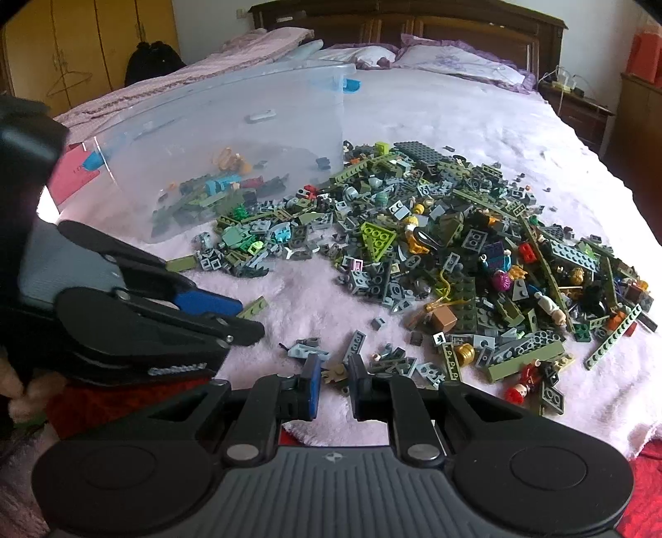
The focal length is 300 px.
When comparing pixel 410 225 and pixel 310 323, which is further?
pixel 410 225

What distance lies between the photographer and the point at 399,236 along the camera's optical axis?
263mm

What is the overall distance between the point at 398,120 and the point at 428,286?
0.485m

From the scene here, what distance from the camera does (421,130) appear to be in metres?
0.512

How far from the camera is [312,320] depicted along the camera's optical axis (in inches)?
8.69

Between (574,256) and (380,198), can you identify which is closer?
(574,256)

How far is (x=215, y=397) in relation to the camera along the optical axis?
0.078 metres

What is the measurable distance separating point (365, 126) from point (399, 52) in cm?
137.3

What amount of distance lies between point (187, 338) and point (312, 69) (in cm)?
24.9

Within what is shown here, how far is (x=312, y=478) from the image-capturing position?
0.161 feet

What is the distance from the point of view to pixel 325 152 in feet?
1.030

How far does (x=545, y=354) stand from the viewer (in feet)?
0.566

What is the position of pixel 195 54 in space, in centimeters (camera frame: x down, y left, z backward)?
(-209.3, 123.5, -194.1)

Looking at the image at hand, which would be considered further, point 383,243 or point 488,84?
point 488,84

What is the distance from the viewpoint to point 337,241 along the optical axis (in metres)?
0.275

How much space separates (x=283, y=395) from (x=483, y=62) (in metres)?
1.834

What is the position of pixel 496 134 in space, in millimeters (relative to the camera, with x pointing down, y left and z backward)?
(-321, -338, -520)
